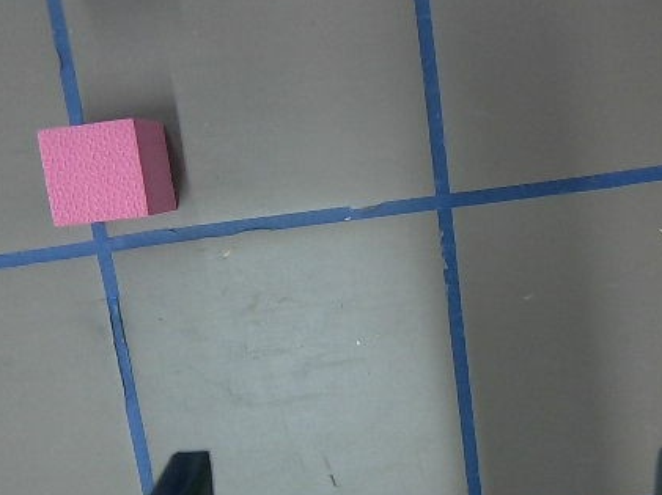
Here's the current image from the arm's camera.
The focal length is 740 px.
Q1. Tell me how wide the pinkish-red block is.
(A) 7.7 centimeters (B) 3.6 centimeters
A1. A

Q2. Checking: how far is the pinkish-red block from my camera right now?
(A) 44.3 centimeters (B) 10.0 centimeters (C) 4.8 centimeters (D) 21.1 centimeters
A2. A

